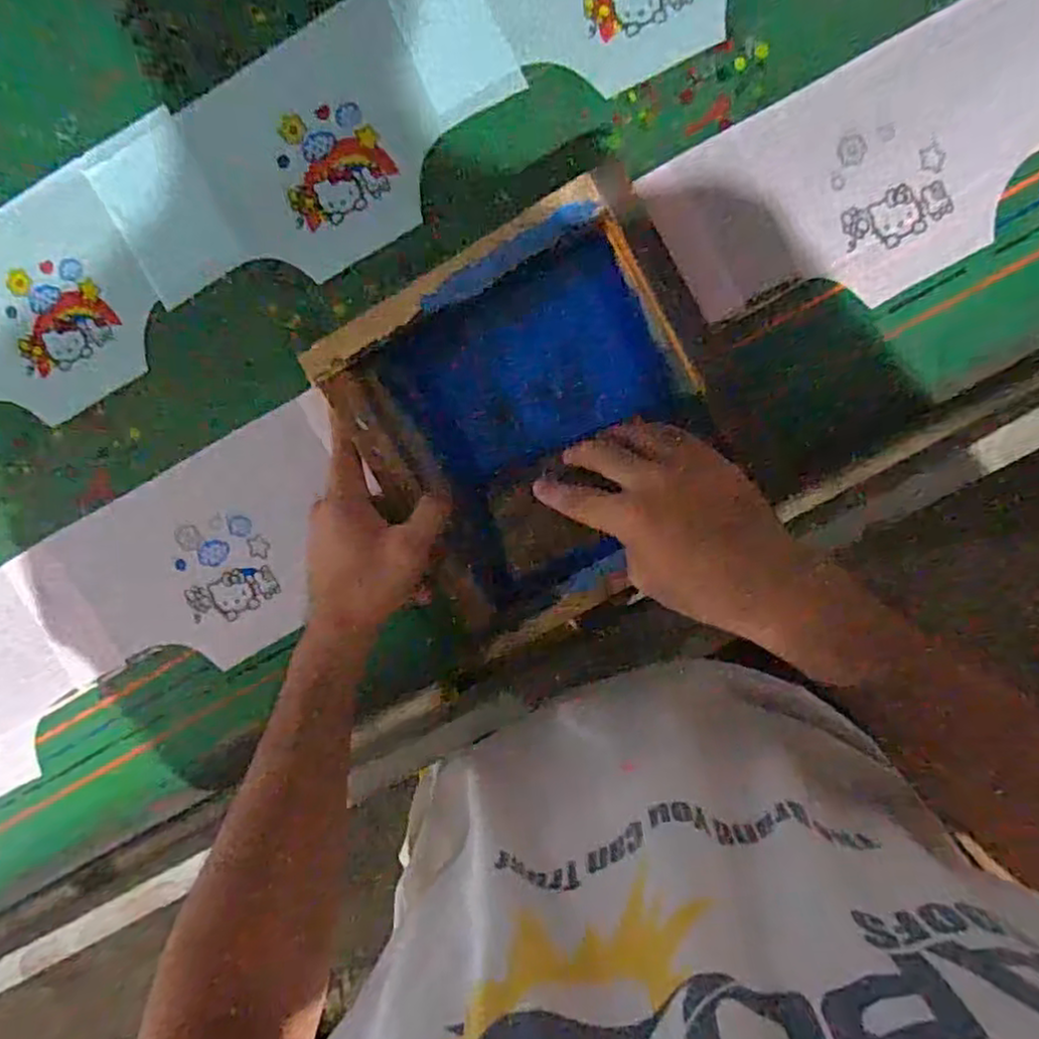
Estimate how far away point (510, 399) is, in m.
0.467
